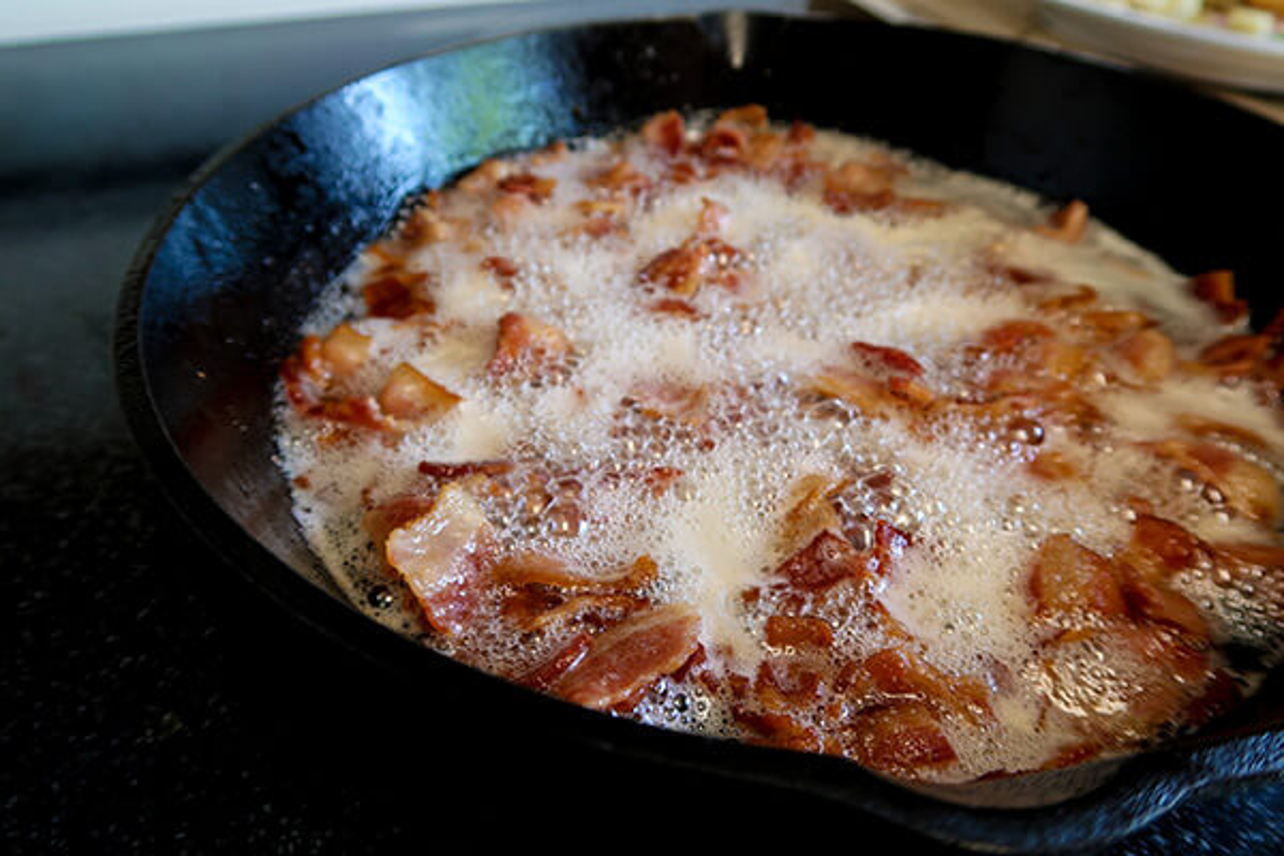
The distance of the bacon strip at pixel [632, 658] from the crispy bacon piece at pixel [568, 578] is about 0.029 m.
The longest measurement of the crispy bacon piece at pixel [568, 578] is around 0.036 m.
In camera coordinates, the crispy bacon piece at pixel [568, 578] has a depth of 0.252 m.
